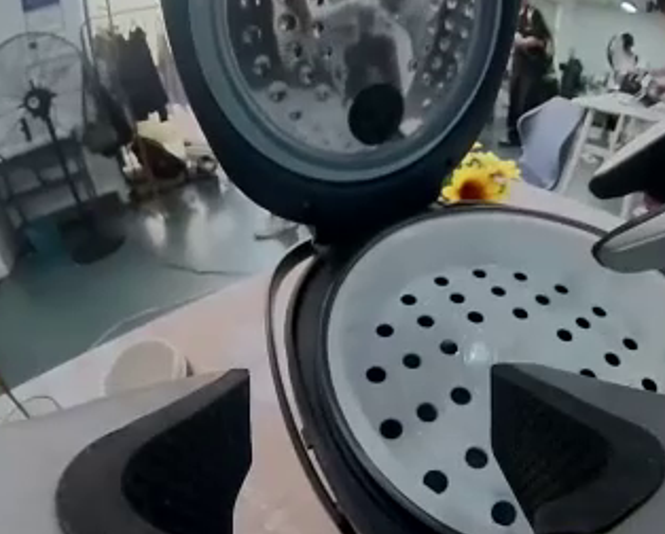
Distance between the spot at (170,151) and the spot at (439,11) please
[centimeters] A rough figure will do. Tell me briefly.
My estimate is 273 centimeters.
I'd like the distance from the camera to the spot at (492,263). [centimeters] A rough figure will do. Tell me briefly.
25 centimeters, roughly.
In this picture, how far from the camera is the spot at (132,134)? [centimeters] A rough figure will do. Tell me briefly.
The depth is 215 centimeters.
